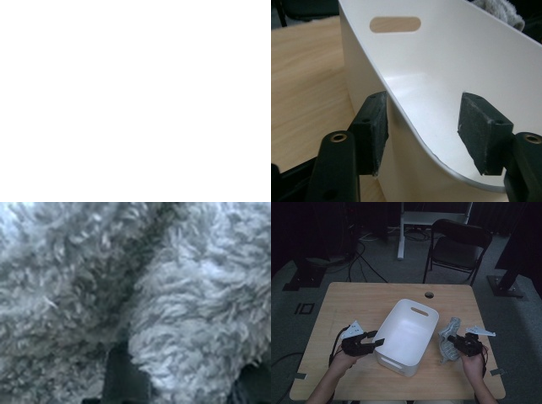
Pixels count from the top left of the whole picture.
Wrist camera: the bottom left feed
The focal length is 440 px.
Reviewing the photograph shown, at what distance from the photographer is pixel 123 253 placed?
0.09m

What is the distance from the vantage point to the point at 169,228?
0.09 meters

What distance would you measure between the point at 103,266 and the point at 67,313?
1.2 centimetres

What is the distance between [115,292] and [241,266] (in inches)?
1.01

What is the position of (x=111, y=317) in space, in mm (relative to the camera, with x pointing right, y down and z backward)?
(-5, 3, -92)

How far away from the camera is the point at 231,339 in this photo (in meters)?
0.09

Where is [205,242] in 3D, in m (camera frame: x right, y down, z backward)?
(0.013, -0.011, -0.085)

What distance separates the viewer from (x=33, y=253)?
84 mm

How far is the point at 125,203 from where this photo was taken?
0.276ft

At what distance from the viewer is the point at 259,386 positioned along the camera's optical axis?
8.3cm

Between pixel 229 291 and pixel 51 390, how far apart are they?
0.141ft

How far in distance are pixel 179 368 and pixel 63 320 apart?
0.082 feet

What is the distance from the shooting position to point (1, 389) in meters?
0.09

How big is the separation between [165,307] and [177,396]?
0.02 meters

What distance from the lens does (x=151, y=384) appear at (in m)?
0.08

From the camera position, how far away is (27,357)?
8.9cm

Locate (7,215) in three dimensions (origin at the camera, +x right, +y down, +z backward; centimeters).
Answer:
(-2.4, -1.6, -8.4)

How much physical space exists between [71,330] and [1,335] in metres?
0.01
